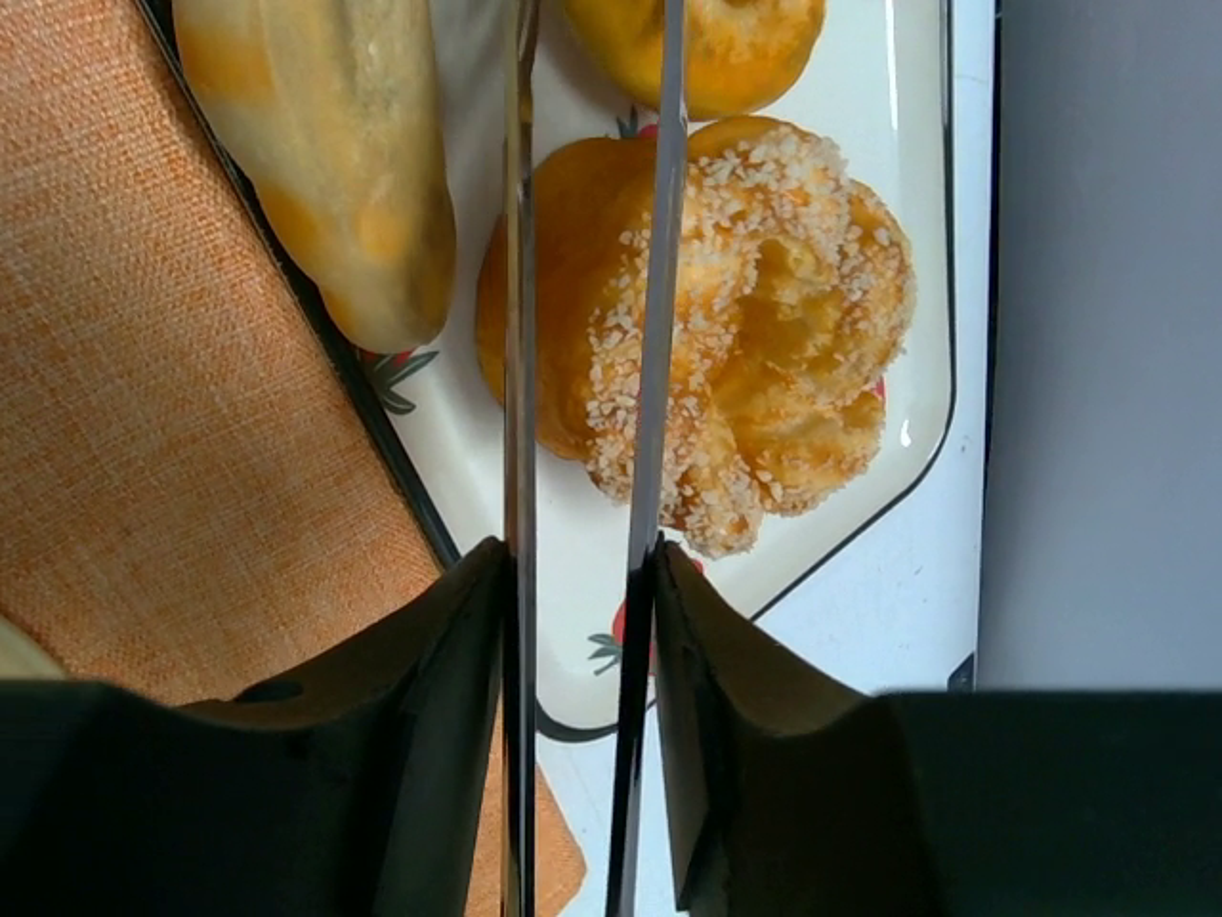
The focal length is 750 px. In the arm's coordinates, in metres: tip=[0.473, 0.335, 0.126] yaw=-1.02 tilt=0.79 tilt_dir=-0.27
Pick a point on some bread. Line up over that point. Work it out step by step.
Bread: pixel (316, 90)
Going straight down, the gripper lands at: (400, 428)
Gap right in the picture ≈ -0.027 m
Gap up in the picture ≈ 0.084 m
Picture right, in the arm's axes = (cos(yaw), sin(yaw)) = (cos(-1.02), sin(-1.02)) = (0.523, -0.852)
Picture up, in the arm's axes = (-sin(yaw), cos(yaw)) = (0.852, 0.523)
Move = gap right × picture right + gap up × picture up = -0.027 × (0.523, -0.852) + 0.084 × (0.852, 0.523) = (0.057, 0.067) m
New position = tip + move = (0.473, 0.335) + (0.057, 0.067) = (0.530, 0.402) m
Length of the move = √(0.057² + 0.067²) = 0.088 m
Lined up before moving (within 0.02 m)? 0.088 ≥ 0.02, so no
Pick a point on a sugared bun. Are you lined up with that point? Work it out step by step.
Sugared bun: pixel (795, 266)
Going straight down, the gripper lands at: (400, 428)
Gap right in the picture ≈ 0.077 m
Gap up in the picture ≈ 0.049 m
Picture right, in the arm's axes = (cos(yaw), sin(yaw)) = (cos(-1.02), sin(-1.02)) = (0.523, -0.852)
Picture up, in the arm's axes = (-sin(yaw), cos(yaw)) = (0.852, 0.523)
Move = gap right × picture right + gap up × picture up = 0.077 × (0.523, -0.852) + 0.049 × (0.852, 0.523) = (0.082, -0.040) m
New position = tip + move = (0.473, 0.335) + (0.082, -0.040) = (0.555, 0.295) m
Length of the move = √(0.082² + (-0.040)²) = 0.091 m
Lined up (within 0.02 m)? 0.091 ≥ 0.02, so no
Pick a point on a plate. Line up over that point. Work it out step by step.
Plate: pixel (871, 90)
Going straight down, the gripper lands at: (400, 428)
Gap right in the picture ≈ 0.200 m
Gap up in the picture ≈ 0.102 m
Picture right, in the arm's axes = (cos(yaw), sin(yaw)) = (cos(-1.02), sin(-1.02)) = (0.523, -0.852)
Picture up, in the arm's axes = (-sin(yaw), cos(yaw)) = (0.852, 0.523)
Move = gap right × picture right + gap up × picture up = 0.200 × (0.523, -0.852) + 0.102 × (0.852, 0.523) = (0.192, -0.117) m
New position = tip + move = (0.473, 0.335) + (0.192, -0.117) = (0.665, 0.218) m
Length of the move = √(0.192² + (-0.117)²) = 0.225 m
Lined up before moving (within 0.02 m)? 0.225 ≥ 0.02, so no
